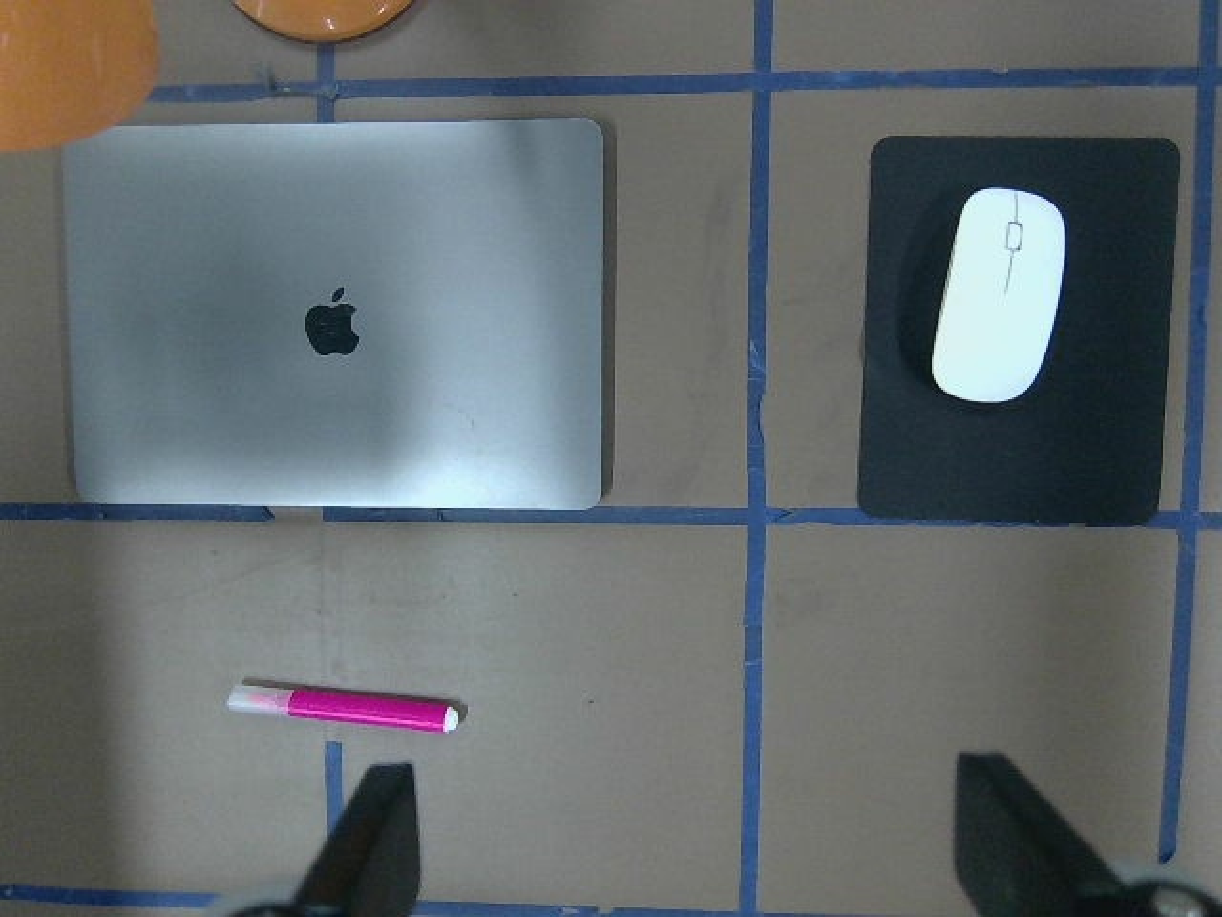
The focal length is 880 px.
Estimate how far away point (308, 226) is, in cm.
49.2
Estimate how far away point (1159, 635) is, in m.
0.492
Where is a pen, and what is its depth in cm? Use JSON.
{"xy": [342, 707], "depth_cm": 51.2}
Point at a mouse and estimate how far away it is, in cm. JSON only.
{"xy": [997, 293], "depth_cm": 45.9}
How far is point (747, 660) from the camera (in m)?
0.504
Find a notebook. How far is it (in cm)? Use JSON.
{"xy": [193, 381], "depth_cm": 50.2}
